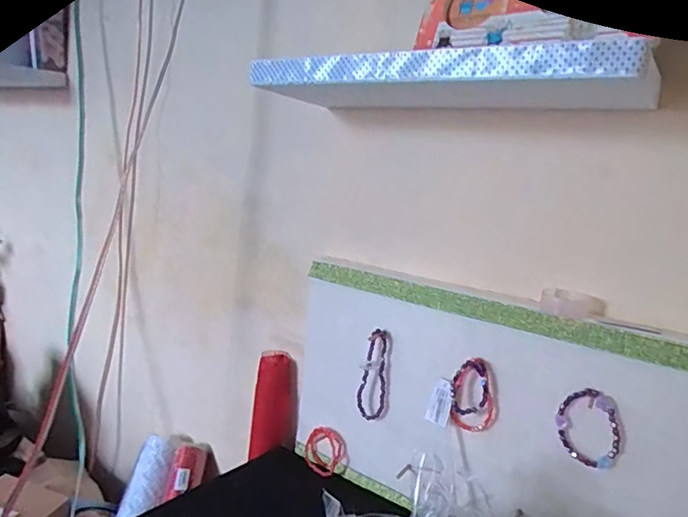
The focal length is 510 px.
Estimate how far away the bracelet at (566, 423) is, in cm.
54.9
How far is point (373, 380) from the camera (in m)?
0.69
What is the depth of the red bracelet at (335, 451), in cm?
74.5
